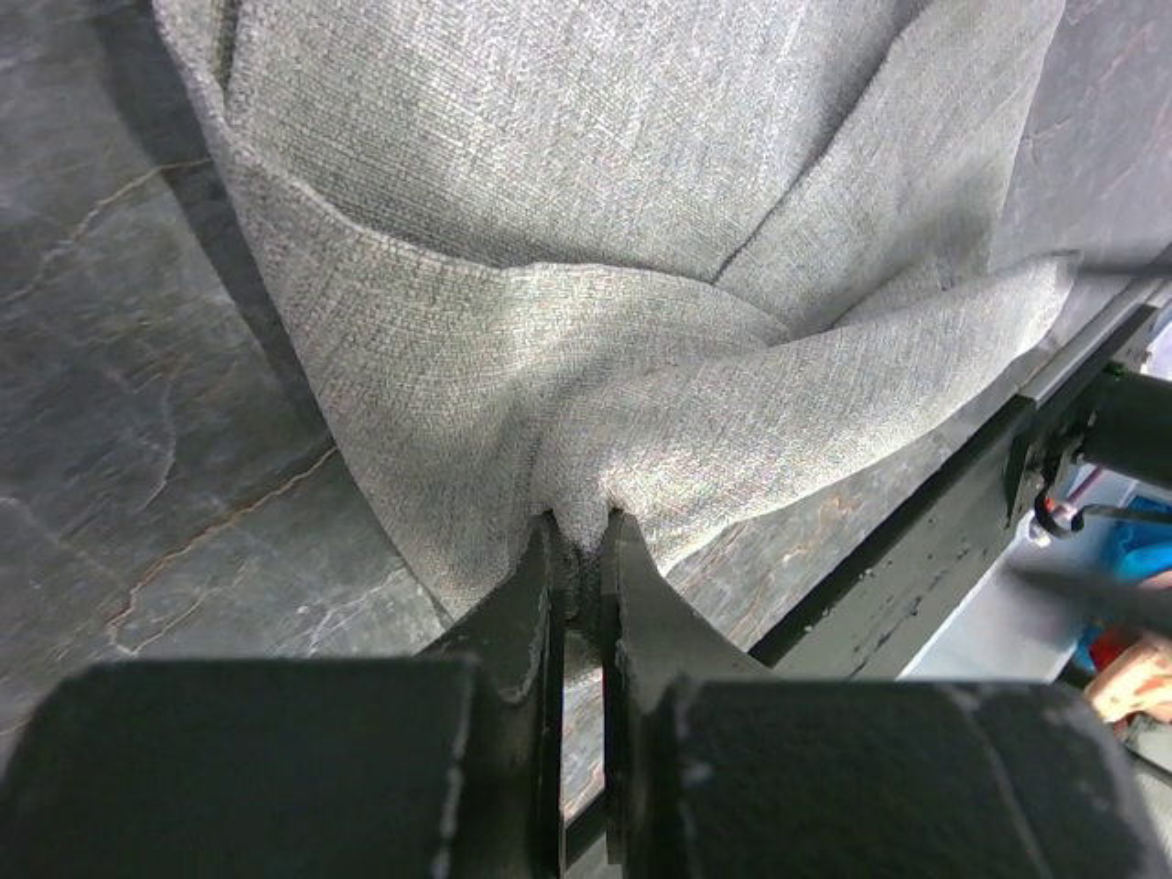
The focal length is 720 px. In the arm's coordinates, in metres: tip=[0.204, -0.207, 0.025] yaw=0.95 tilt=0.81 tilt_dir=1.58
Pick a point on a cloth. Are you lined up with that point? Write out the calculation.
Cloth: pixel (599, 255)
Spot straight below the gripper: (530, 494)
Gap right in the picture: about 0.018 m
Gap up in the picture: about 0.052 m
Picture right, in the arm's axes = (cos(yaw), sin(yaw)) = (cos(0.95), sin(0.95)) = (0.582, 0.813)
Picture up, in the arm's axes = (-sin(yaw), cos(yaw)) = (-0.813, 0.582)
Move = gap right * picture right + gap up * picture up = 0.018 * (0.582, 0.813) + 0.052 * (-0.813, 0.582) = (-0.032, 0.045) m
Goal = tip + move = (0.204, -0.207) + (-0.032, 0.045) = (0.172, -0.162) m
Distance to move = sqrt((-0.032)^2 + 0.045^2) = 0.055 m
Lined up (within 0.02 m)? 0.055 >= 0.02, so no
